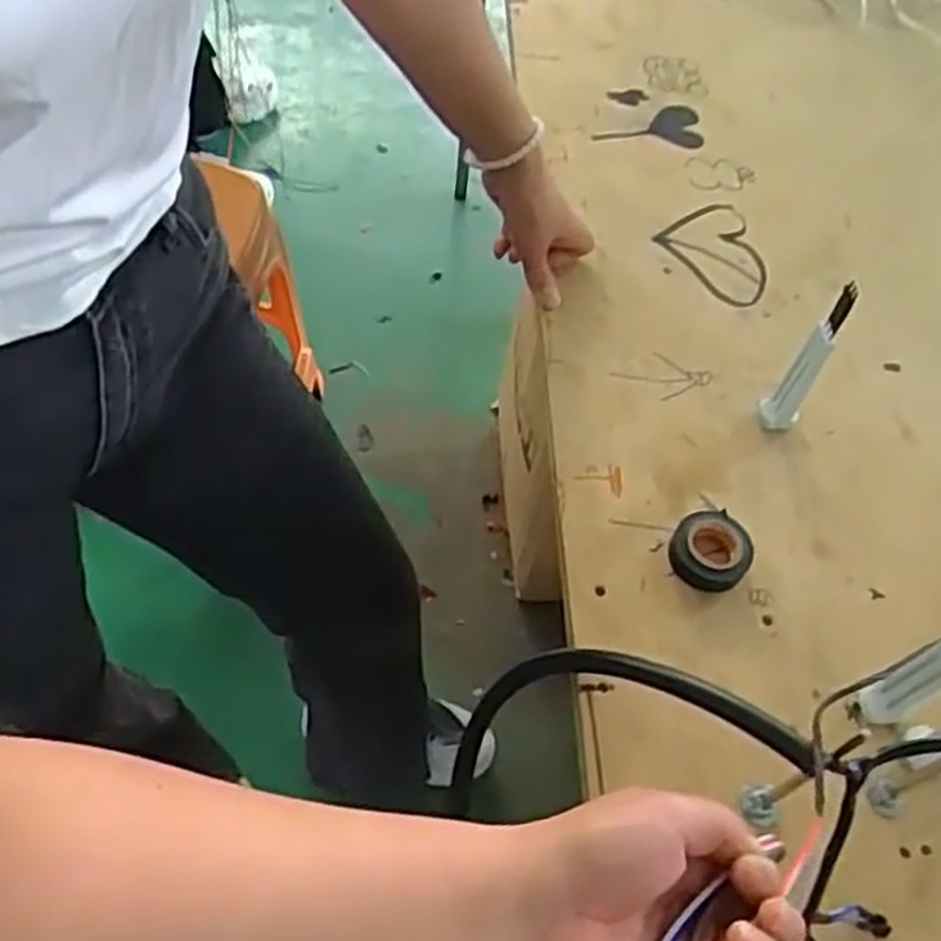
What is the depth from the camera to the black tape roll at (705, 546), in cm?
62.7
